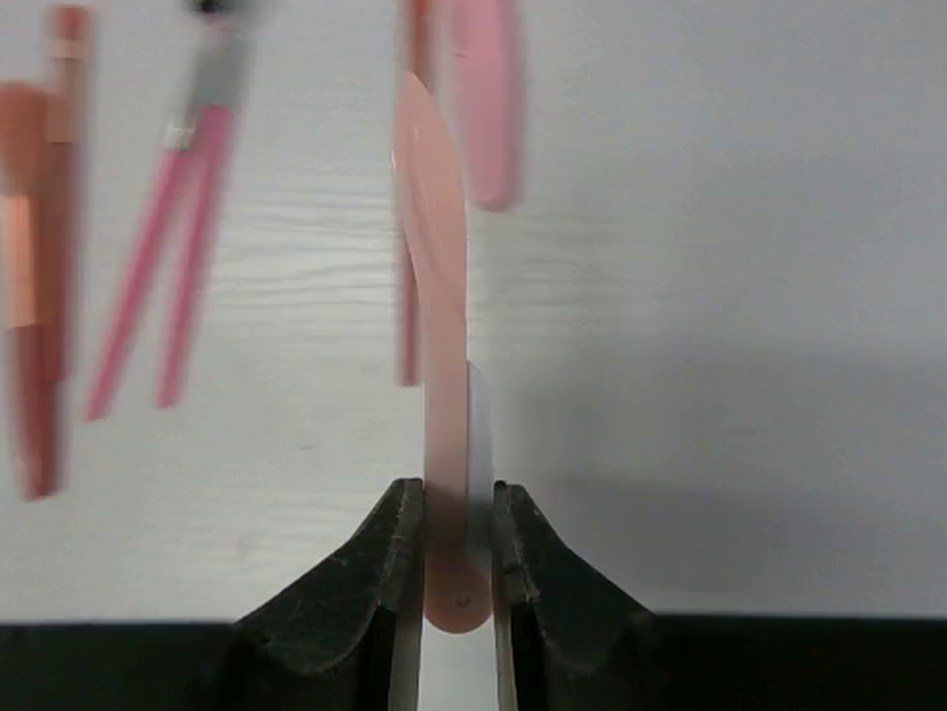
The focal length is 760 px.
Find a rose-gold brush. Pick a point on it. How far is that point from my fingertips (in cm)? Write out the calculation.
Where the fingertips would meet: pixel (458, 498), depth ≈ 14.9 cm
Rose-gold brush: pixel (14, 108), depth ≈ 22.7 cm
Forward = object depth − fingertip depth = 22.7 − 14.9 = 7.8 cm
Right of the fingertips ≈ -13.5 cm
Down from the fingertips ≈ -10.7 cm
Straight-line distance = √(forward² + right² + down²) = √(7.8² + (-13.5)² + (-10.7)²) = 18.9 cm
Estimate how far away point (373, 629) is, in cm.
7.7
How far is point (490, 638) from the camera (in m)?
0.213
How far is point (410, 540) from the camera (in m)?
0.110
